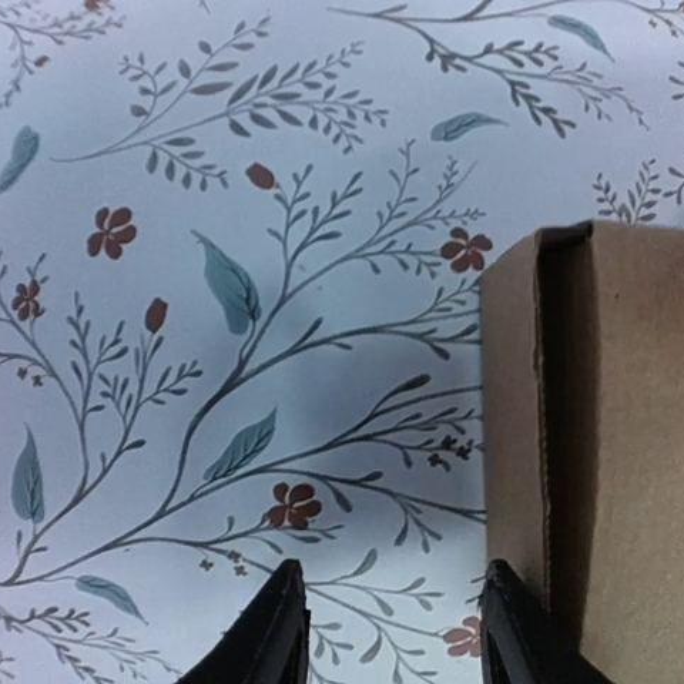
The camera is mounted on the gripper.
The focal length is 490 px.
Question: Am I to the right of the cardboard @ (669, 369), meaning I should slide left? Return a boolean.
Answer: false

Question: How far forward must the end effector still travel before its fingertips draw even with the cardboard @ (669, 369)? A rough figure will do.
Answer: 5 mm

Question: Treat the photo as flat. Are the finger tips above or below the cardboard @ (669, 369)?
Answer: below

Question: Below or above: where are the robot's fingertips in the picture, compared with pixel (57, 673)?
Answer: above

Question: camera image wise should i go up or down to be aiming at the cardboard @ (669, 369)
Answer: up

